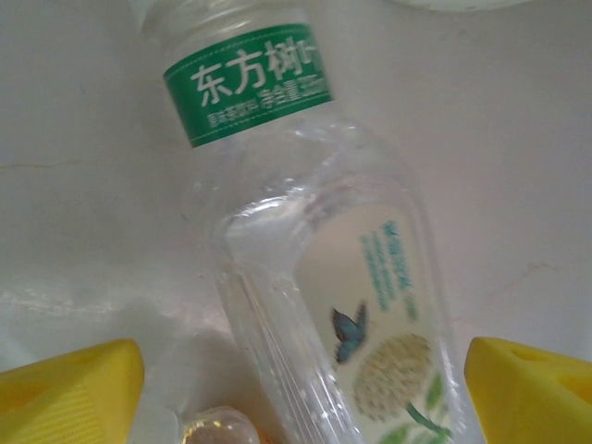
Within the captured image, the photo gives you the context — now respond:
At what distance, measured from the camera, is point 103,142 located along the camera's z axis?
109mm

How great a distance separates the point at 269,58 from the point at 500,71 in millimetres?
121

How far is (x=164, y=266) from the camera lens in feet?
0.41

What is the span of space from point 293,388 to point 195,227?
65 millimetres

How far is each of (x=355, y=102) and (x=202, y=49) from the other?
6.9 centimetres

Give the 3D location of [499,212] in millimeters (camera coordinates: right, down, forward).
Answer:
(97, -4, 174)

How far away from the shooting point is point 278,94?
0.08 m

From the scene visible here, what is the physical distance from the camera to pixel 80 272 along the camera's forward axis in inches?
4.59

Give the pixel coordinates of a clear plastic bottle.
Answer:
(314,240)

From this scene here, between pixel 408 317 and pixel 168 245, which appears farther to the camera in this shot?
pixel 168 245

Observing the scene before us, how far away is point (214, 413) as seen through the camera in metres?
0.14

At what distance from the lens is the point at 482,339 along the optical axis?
87 mm

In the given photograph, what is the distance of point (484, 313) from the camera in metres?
0.19

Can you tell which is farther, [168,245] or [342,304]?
[168,245]

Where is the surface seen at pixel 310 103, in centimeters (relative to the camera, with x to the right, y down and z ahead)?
(0.3, -2.7, 8.4)

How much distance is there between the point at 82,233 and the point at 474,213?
16.0cm

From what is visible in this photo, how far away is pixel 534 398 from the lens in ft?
0.22

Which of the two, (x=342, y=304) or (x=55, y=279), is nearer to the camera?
(x=342, y=304)
